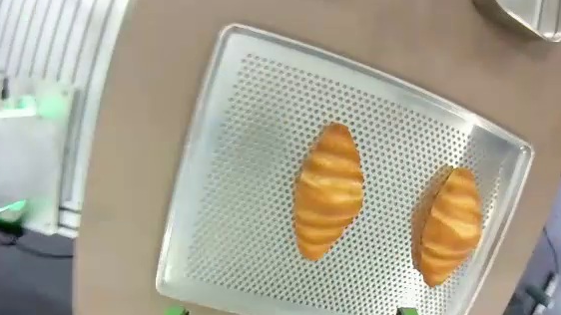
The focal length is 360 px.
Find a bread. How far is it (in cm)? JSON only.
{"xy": [327, 195], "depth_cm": 34.6}
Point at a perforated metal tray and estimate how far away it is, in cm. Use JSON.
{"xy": [230, 257], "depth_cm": 40.4}
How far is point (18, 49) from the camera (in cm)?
42.3
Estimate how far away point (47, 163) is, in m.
0.45
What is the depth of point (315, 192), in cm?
34.9
